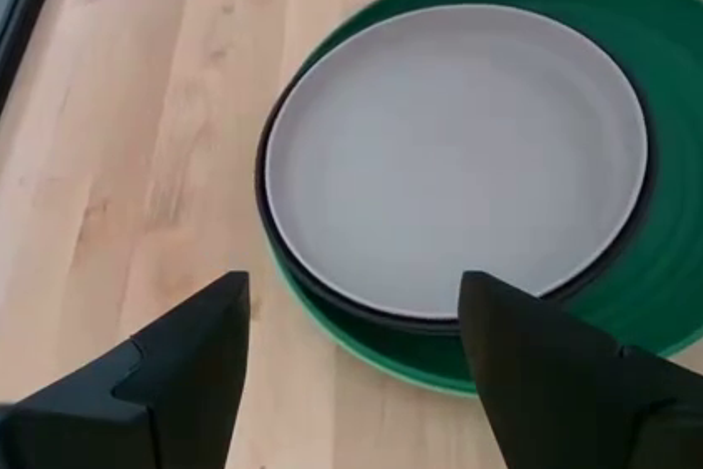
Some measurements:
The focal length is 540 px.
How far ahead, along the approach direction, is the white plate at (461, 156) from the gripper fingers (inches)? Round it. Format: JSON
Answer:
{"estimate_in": 7}
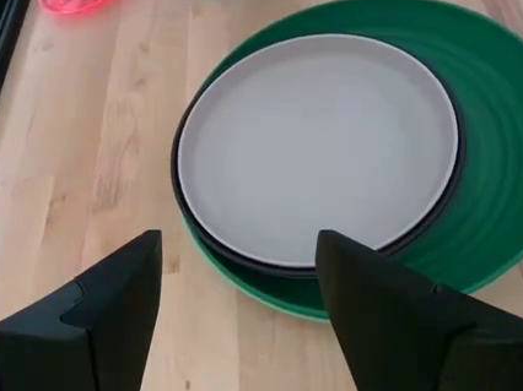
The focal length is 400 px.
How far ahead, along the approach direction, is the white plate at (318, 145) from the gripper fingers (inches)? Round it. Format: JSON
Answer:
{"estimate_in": 7}
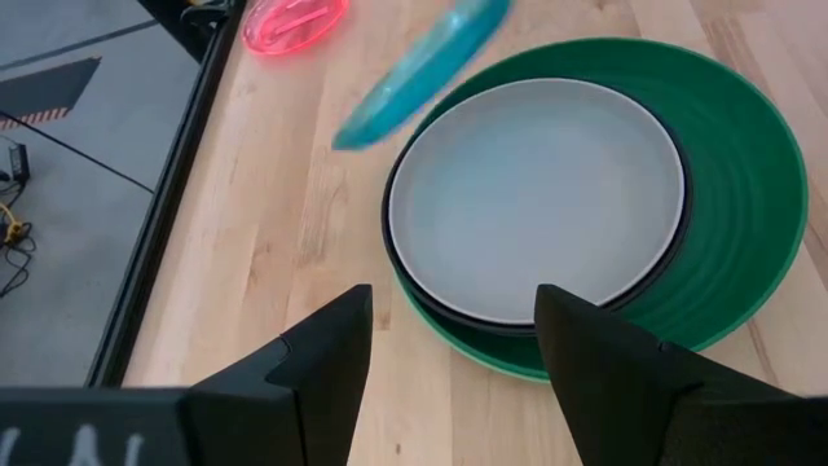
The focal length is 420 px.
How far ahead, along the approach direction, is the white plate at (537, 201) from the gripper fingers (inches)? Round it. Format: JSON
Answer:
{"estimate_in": 7}
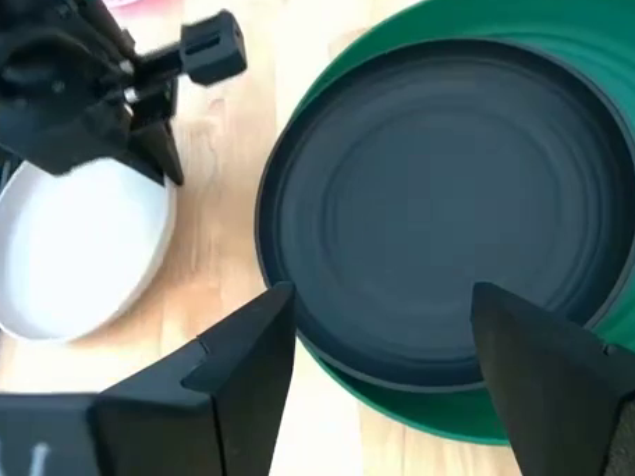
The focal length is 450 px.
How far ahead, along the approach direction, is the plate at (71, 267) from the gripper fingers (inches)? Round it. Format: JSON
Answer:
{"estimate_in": 9}
